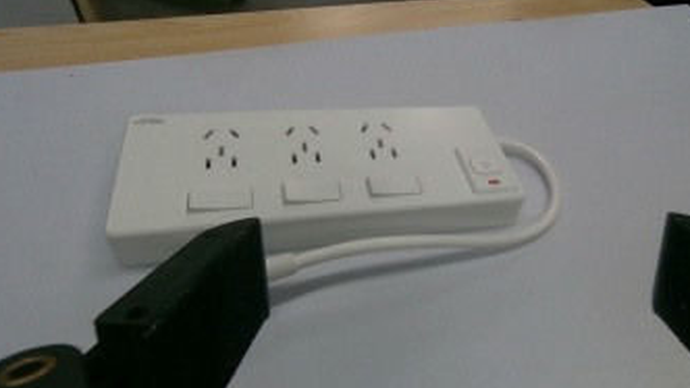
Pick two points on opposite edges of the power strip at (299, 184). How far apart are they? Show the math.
Physical span ≈ 20.9 cm
Edge pixels: (116, 190), (517, 179)
Span in the image = √((517 - 116)² + (190 - 179)²) = 401 px
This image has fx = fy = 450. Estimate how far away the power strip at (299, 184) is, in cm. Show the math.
Depth = focal length × physical span / span in the image = 450 × 20.9 / 401 = 23.5 cm
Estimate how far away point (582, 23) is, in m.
0.493
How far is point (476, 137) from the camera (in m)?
0.287
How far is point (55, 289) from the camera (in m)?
0.204
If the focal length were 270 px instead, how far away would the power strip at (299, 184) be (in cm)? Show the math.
Depth = focal length × physical span / span in the image = 270 × 20.9 / 401 = 14.1 cm
